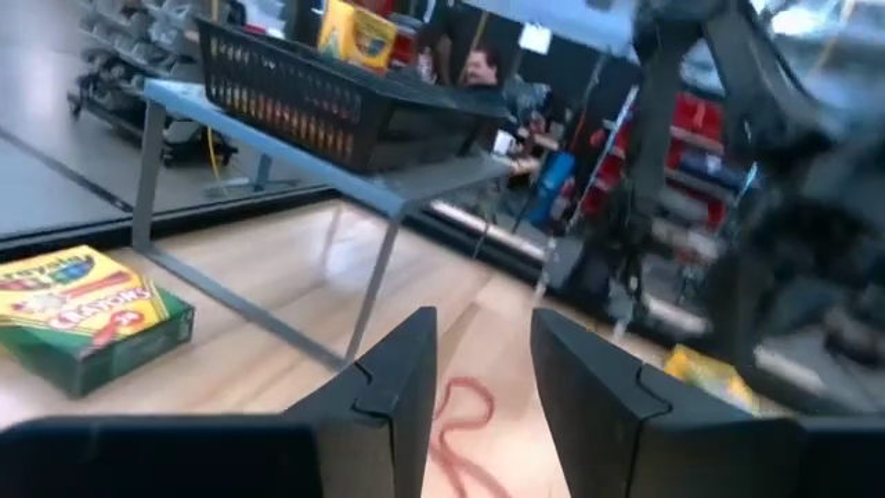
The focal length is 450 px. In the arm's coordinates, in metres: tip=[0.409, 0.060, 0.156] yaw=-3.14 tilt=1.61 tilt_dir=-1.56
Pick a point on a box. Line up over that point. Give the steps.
Box: pixel (90, 320)
Going straight down, the gripper lands: below the picture
Error right in the picture ≈ -0.175 m
Error up in the picture ≈ 0.121 m
Picture right, in the arm's axes = (cos(yaw), sin(yaw)) = (cos(-3.14), sin(-3.14)) = (-1.000, -0.002)
Picture up, in the arm's axes = (-sin(yaw), cos(yaw)) = (0.002, -1.000)
Move = error right × picture right + error up × picture up = -0.175 × (-1.000, -0.002) + 0.121 × (0.002, -1.000) = (0.175, -0.121) m
New position = tip + move = (0.409, 0.060) + (0.175, -0.121) = (0.584, -0.061) m
Distance to move = √(0.175² + (-0.121)²) = 0.213 m
Already lined up (within 0.02 m)? 0.213 ≥ 0.02, so no
